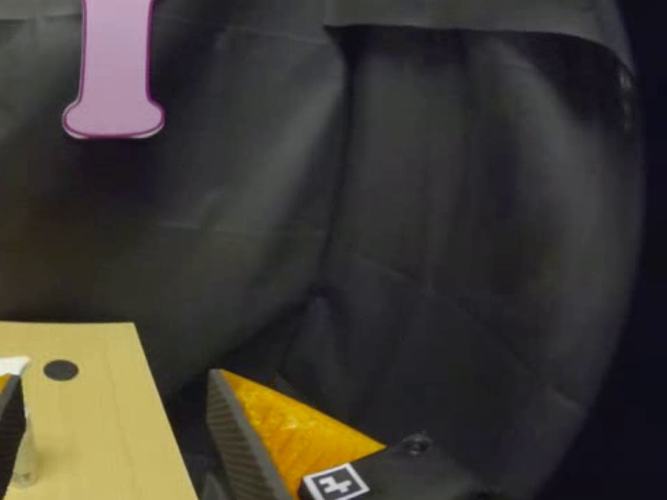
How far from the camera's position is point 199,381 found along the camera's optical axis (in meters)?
0.95

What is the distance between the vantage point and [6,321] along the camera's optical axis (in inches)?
25.74

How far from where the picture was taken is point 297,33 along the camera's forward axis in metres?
0.81

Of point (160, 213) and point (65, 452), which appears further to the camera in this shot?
point (160, 213)

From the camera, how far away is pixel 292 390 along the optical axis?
1102mm

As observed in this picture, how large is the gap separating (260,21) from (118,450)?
2.741 feet

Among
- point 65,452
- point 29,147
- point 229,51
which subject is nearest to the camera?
point 65,452

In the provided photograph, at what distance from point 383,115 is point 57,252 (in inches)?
27.07

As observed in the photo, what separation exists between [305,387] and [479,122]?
75.7 centimetres

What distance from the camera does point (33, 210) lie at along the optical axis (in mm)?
612

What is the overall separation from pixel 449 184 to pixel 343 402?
1.883 ft

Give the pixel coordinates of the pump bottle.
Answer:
(13, 369)

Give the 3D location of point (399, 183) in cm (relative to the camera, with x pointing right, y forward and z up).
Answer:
(13.7, 89.0, 14.1)

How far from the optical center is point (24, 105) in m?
0.54

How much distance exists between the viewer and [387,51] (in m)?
0.84

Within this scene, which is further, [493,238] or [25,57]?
[493,238]

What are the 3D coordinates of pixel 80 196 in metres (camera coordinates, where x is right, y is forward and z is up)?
(-0.408, 0.654, 0.101)

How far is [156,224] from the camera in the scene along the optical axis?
75.7cm
